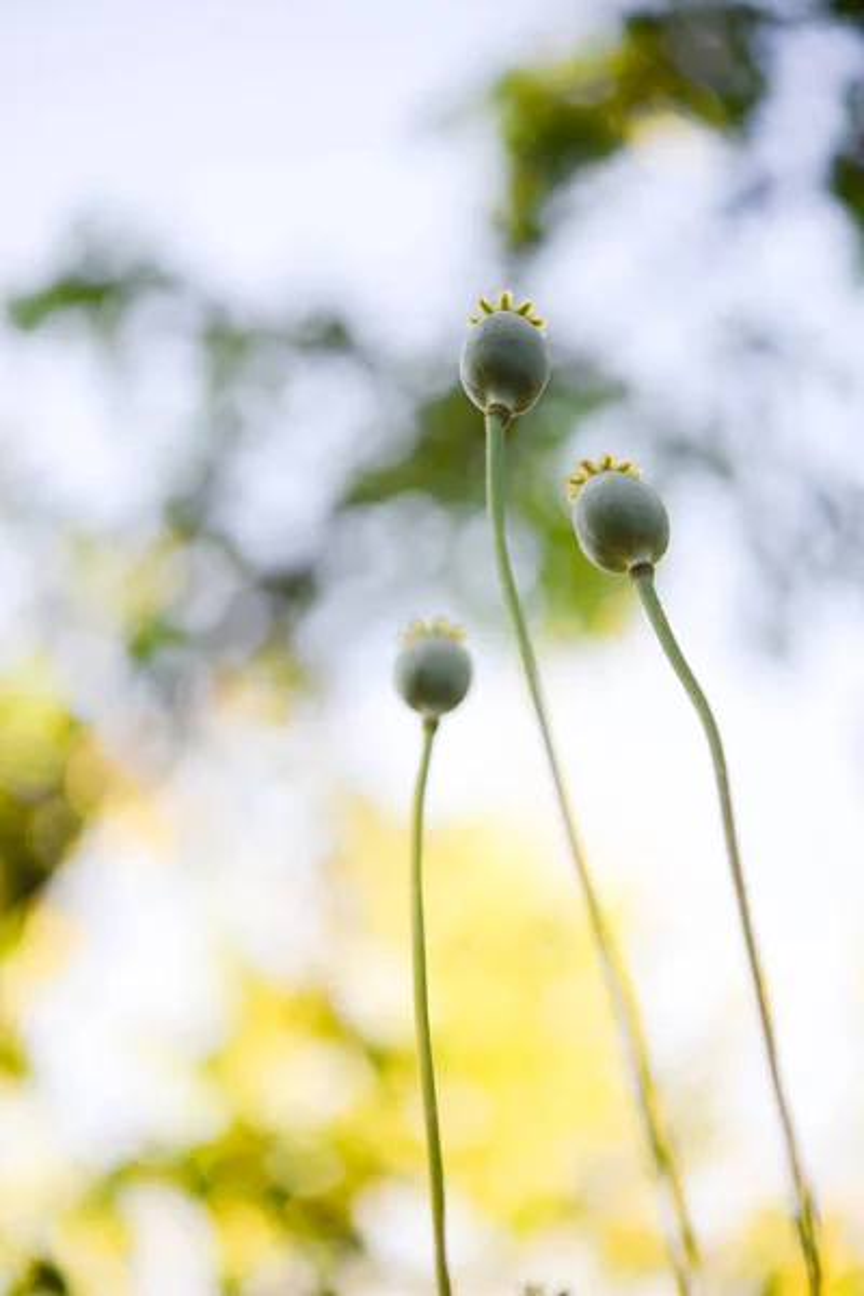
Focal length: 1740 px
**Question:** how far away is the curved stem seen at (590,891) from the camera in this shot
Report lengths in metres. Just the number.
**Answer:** 0.485

